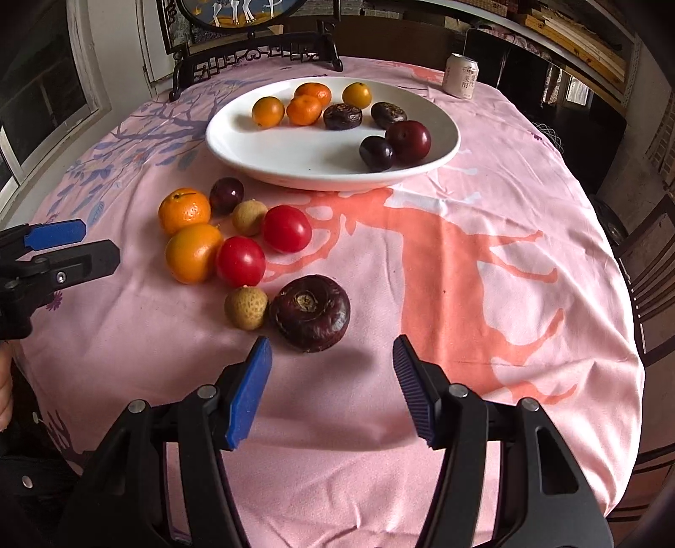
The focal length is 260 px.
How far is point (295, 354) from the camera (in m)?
0.130
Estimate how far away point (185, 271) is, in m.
0.133
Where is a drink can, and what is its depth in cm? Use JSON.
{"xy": [461, 76], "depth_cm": 33.1}
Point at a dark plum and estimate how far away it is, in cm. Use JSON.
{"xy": [227, 195], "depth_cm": 17.0}
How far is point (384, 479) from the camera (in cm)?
9.0
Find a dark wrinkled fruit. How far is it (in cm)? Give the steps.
Position in the image: (311, 312)
Opposite edges: (286, 284), (339, 341)
Size in pixels = sqrt((339 - 286)^2 + (341 - 284)^2) = 78 px
Physical size ≈ 4.0 cm
Depth = focal length * physical size / size in pixels = 260 * 4.0 / 78 = 13.3 cm
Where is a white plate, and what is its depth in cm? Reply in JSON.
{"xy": [295, 165], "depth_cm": 20.8}
